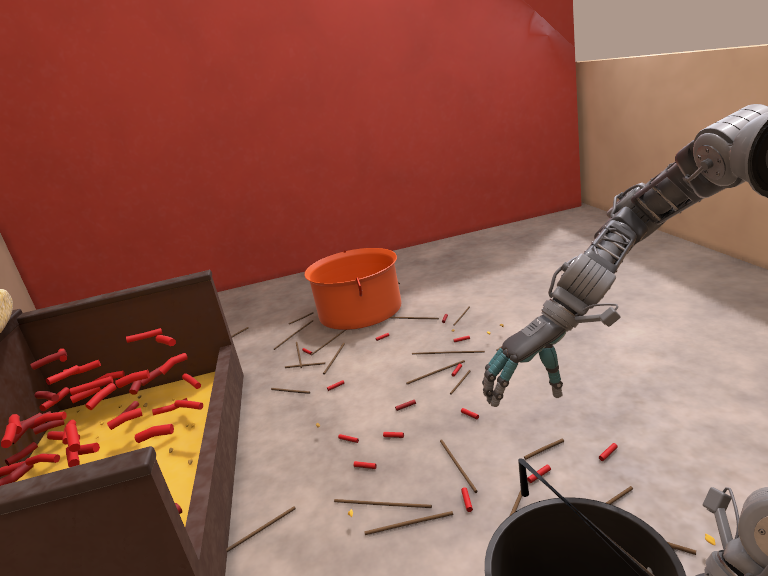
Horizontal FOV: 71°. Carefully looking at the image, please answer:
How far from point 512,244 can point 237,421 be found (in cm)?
203.7

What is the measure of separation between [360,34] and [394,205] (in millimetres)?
1042

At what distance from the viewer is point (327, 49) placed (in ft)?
10.36

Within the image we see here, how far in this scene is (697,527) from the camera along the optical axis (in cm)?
130.0

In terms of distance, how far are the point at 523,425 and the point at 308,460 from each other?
28.22 inches

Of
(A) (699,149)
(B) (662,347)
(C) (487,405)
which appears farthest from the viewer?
(B) (662,347)

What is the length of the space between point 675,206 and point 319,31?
2647 mm

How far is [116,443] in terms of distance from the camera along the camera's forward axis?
1.95m

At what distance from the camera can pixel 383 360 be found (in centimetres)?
231.2

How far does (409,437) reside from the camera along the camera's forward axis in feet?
5.92

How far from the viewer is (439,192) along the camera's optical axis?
141.11 inches

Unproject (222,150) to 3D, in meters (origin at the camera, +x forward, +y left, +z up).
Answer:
(3.232, 0.968, 0.824)

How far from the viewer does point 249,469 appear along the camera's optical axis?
1802 millimetres

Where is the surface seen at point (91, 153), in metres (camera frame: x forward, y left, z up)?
(3.100, 1.681, 0.773)

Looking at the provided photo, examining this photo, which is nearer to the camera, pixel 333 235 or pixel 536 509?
pixel 536 509

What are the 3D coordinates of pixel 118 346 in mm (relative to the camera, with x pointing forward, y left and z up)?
(2213, 1089, -240)

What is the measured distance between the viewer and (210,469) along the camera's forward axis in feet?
5.08

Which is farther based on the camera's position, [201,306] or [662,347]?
[201,306]

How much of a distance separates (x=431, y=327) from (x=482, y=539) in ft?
4.02

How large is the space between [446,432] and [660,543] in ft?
2.94

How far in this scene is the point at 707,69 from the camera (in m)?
2.51

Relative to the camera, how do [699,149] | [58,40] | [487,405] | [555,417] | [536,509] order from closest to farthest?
[699,149] < [536,509] < [555,417] < [487,405] < [58,40]

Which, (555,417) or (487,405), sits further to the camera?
(487,405)
